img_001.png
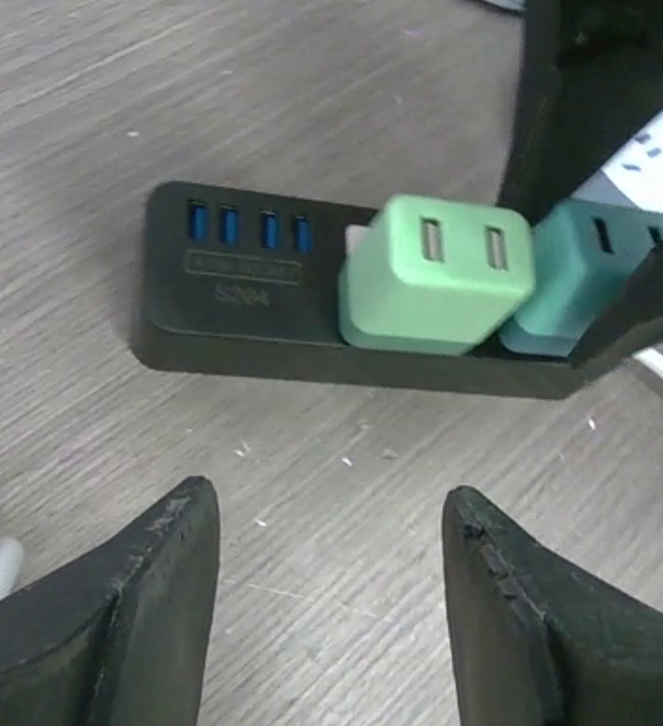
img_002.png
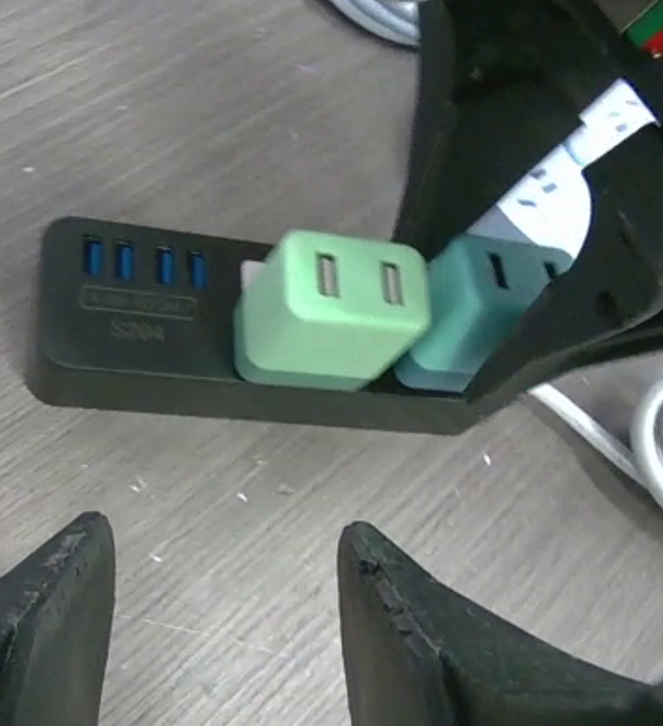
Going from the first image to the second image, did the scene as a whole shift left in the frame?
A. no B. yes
B. yes
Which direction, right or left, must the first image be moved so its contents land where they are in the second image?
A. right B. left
B. left
